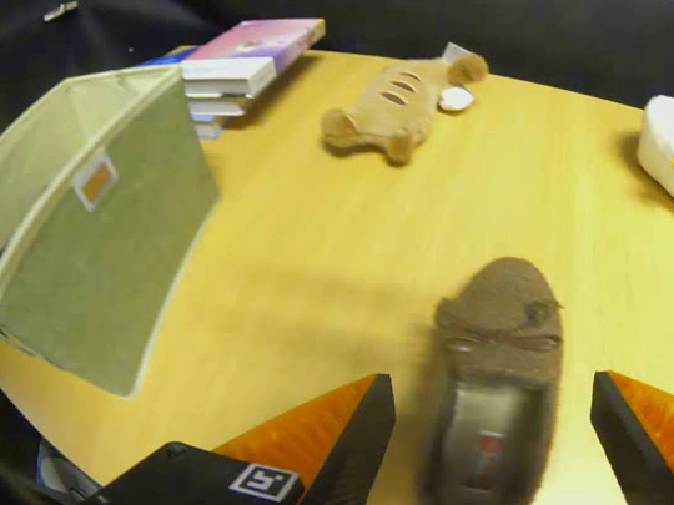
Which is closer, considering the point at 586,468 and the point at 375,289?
the point at 586,468

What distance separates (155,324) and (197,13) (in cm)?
86.6

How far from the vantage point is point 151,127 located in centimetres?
31.6

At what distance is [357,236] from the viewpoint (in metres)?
0.40

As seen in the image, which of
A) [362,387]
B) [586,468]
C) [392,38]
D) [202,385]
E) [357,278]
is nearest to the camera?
[362,387]

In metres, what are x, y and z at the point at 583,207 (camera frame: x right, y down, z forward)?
(0.264, -0.055, 0.382)

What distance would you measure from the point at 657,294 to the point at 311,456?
36.2 centimetres

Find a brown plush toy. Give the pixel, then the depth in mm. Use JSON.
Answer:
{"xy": [392, 107], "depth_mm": 442}

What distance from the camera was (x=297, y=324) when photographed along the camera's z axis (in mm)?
347

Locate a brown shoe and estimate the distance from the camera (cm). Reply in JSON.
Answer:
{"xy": [491, 395], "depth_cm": 23.1}

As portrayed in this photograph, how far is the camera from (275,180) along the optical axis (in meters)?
0.47

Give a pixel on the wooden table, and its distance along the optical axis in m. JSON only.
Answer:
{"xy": [336, 252], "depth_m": 0.393}

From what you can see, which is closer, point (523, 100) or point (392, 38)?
point (523, 100)

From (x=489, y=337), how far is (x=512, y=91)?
51.2 centimetres

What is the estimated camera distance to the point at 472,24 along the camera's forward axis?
61.1cm

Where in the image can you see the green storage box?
[81, 221]

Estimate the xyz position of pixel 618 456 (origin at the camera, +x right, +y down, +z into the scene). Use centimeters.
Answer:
(7.3, 7.3, 8.5)

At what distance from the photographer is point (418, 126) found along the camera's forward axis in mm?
452

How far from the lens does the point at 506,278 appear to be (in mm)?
271

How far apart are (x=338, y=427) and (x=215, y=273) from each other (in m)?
0.31

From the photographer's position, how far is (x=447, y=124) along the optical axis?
509 mm
